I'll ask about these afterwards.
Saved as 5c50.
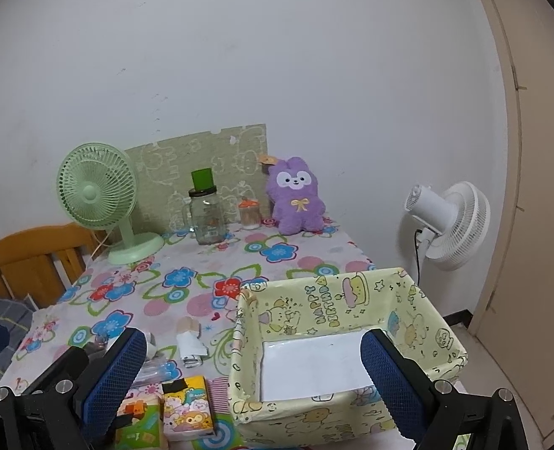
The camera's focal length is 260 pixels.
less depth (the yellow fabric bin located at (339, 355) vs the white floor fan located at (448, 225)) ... yellow fabric bin
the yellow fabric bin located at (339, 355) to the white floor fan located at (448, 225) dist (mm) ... 599
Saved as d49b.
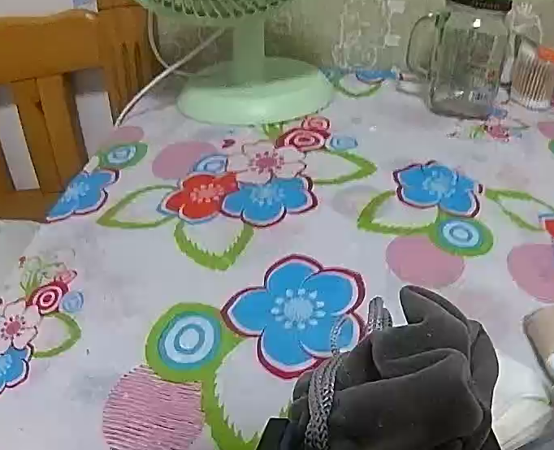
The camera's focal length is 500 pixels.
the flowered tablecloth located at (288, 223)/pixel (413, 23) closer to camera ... flowered tablecloth located at (288, 223)
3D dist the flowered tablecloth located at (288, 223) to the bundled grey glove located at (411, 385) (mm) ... 268
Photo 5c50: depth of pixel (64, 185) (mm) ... 454
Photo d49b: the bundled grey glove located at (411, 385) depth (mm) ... 98
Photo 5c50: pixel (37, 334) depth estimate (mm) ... 314
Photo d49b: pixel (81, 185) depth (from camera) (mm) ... 427
